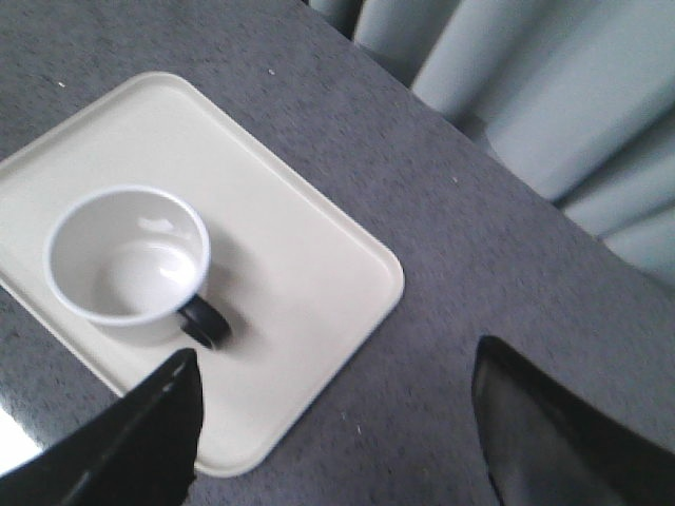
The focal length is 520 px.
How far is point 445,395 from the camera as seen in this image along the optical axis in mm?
407

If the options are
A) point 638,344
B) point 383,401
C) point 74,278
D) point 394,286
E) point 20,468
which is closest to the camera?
point 20,468

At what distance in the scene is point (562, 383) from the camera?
43.0cm

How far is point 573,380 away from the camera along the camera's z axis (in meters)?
0.433

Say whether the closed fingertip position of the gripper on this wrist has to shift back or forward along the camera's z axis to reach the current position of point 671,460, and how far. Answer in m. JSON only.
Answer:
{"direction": "back", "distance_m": 0.049}

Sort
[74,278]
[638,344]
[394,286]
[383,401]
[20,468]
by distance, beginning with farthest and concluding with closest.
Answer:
[638,344] > [394,286] > [383,401] > [74,278] > [20,468]

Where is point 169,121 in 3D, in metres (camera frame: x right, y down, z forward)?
(-0.145, -0.105, 0.459)

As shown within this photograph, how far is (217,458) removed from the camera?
14.10 inches

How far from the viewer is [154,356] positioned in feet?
1.243

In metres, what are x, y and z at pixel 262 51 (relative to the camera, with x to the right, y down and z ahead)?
(-0.071, -0.186, 0.511)

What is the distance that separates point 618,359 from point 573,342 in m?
0.042

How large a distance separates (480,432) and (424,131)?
0.428m

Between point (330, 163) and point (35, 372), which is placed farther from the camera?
point (330, 163)

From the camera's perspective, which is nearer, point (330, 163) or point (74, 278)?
point (74, 278)

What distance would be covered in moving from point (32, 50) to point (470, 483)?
513mm

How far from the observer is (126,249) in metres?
0.400

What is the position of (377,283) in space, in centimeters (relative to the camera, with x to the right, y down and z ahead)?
(3.6, 3.5, 43.1)

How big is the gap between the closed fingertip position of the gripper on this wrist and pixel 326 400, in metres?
0.287

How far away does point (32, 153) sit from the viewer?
415 millimetres

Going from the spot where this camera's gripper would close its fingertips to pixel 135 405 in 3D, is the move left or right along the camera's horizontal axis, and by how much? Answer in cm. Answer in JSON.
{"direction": "left", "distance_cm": 3.6}

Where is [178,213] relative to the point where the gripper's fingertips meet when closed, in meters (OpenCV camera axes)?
(-0.110, -0.051, 0.243)

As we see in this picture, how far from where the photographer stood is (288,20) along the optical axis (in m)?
0.534

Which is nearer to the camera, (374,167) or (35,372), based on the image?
(35,372)

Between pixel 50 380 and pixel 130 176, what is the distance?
0.167 metres

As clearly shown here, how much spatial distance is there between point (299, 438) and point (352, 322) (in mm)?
95

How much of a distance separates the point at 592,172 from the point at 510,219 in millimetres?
80

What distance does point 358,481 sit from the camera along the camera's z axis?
0.371 meters
